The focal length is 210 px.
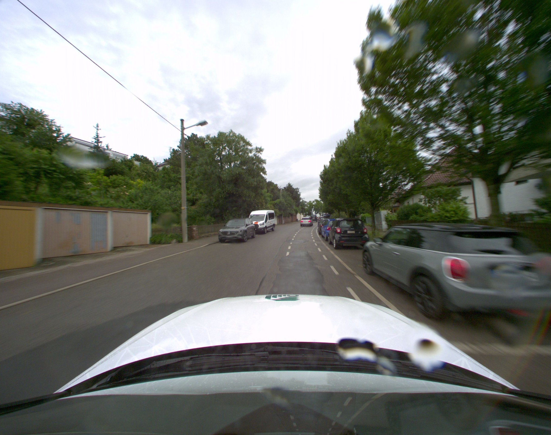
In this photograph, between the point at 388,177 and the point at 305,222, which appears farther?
the point at 305,222

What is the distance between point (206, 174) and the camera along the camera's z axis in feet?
89.5

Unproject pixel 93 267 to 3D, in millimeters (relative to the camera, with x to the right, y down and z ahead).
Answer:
(-6373, 1736, 7057)

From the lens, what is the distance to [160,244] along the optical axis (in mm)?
13905

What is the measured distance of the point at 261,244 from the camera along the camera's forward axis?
12.5 m

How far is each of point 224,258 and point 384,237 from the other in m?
5.89

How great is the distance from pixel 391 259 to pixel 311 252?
5.27 metres

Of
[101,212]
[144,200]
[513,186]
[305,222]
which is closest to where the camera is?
[101,212]

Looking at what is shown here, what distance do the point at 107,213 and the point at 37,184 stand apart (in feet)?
36.8

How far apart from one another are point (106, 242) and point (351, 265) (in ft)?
40.0

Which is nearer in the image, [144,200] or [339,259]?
[339,259]

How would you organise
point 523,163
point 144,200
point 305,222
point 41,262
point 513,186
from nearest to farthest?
1. point 523,163
2. point 41,262
3. point 513,186
4. point 144,200
5. point 305,222

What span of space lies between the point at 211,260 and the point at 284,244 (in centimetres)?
520

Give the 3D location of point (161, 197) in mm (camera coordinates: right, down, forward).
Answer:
(-12569, -2030, 22068)

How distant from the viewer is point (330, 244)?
11.8m

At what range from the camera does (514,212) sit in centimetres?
1077

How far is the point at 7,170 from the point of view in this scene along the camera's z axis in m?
11.3

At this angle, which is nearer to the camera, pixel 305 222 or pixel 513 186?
pixel 513 186

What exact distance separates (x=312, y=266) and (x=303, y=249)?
3.37 metres

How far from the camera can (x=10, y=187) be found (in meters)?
11.3

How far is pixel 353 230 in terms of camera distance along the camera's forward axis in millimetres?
10001

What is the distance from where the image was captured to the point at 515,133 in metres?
3.84

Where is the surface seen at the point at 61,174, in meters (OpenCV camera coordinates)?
(-18.67, -3.50, 17.69)
